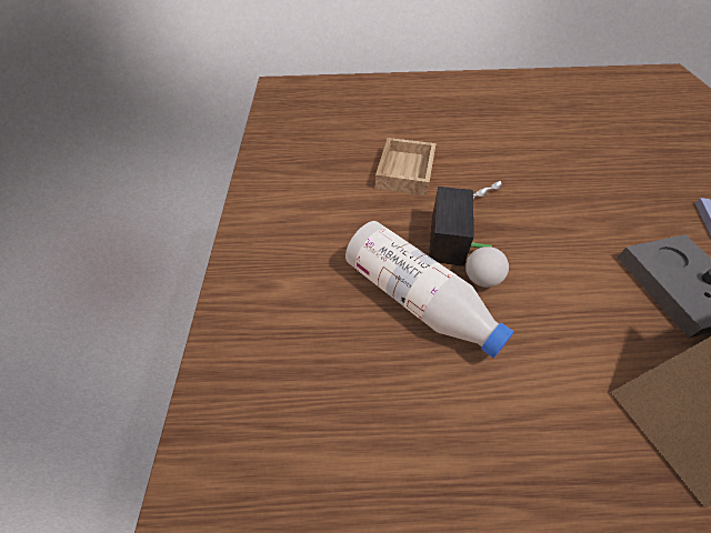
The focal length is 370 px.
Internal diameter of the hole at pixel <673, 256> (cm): 2.9 cm
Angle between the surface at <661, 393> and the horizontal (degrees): 51°
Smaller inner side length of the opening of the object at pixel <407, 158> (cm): 5.9 cm
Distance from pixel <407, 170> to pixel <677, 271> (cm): 32.7 cm
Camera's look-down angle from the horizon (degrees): 52°
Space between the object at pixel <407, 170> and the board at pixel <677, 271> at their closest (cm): 23.2 cm
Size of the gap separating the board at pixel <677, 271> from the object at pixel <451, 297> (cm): 17.9 cm
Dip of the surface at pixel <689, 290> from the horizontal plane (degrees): 0°
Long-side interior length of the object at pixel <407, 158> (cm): 7.6 cm
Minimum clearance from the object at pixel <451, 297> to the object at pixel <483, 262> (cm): 2.2 cm
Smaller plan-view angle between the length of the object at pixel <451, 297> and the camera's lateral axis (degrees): 45°
